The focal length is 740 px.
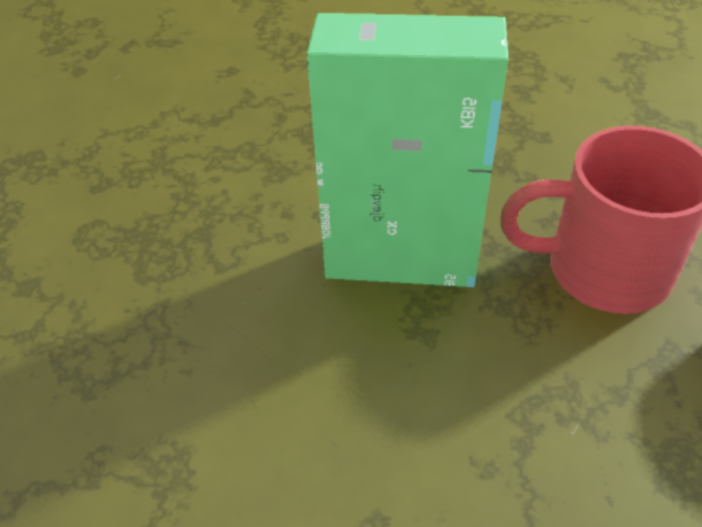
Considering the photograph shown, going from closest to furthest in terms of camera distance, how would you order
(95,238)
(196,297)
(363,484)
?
1. (363,484)
2. (196,297)
3. (95,238)

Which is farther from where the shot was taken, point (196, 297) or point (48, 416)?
point (196, 297)

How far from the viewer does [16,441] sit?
0.396m

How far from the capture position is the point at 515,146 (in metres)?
0.543

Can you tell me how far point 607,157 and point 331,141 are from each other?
173mm

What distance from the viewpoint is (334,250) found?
0.444 metres

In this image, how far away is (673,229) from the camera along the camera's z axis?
15.30 inches

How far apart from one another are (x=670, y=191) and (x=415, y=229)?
156 millimetres

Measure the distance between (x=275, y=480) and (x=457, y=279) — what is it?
0.532 feet

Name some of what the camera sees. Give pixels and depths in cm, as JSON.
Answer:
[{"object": "box", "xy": [405, 142], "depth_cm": 37.7}, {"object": "mug", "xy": [615, 238], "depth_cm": 40.0}]

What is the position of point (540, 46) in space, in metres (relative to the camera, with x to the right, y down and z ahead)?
(0.160, -0.184, 0.629)

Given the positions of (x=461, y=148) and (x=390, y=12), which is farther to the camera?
(x=390, y=12)

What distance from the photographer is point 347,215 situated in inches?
16.55

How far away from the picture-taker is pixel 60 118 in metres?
0.582

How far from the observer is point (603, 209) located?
393 millimetres

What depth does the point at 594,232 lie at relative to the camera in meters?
0.408

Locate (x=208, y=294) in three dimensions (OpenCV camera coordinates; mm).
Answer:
(-89, 19, 459)

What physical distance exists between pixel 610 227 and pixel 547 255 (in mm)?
78
